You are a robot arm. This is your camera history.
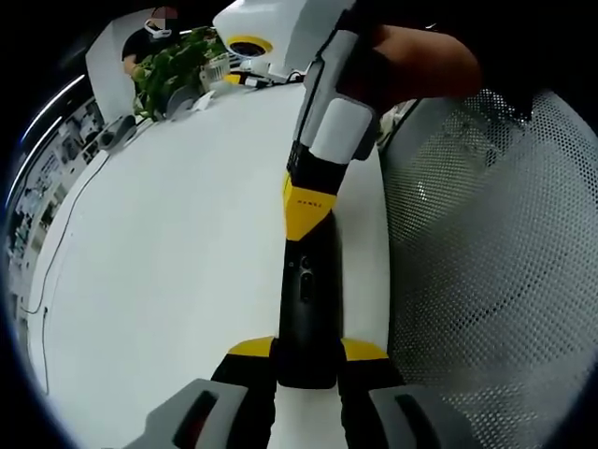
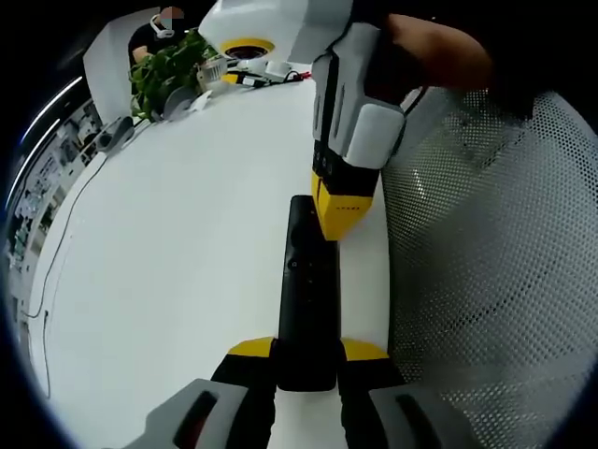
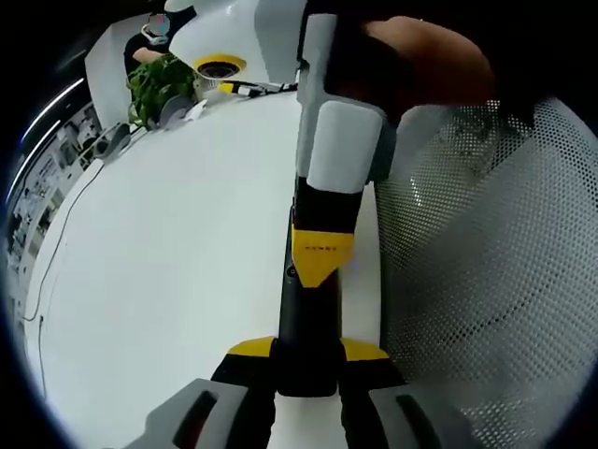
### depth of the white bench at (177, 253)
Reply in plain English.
About 6.3 in.

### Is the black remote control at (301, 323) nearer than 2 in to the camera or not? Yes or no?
no

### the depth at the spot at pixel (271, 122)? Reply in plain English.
12.4 in.

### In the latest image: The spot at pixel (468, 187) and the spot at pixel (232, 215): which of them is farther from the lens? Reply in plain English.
The spot at pixel (232, 215), it's more distant.

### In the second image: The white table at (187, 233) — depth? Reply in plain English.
Looks like 6.7 in.

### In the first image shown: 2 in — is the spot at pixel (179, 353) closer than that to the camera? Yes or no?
no

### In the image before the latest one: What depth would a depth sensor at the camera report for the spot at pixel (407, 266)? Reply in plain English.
It's roughly 5.8 in from the lens.

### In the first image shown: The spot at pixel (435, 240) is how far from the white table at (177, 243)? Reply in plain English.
They're about 9.1 in apart.

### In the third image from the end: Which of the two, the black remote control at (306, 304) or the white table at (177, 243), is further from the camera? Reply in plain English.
Probably the white table.

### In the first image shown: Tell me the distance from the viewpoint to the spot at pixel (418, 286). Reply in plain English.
Looks like 5.2 in.

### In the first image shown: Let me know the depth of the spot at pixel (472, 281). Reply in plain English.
About 3.6 in.

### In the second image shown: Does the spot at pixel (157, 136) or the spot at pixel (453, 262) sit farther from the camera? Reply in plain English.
That would be the spot at pixel (157, 136).

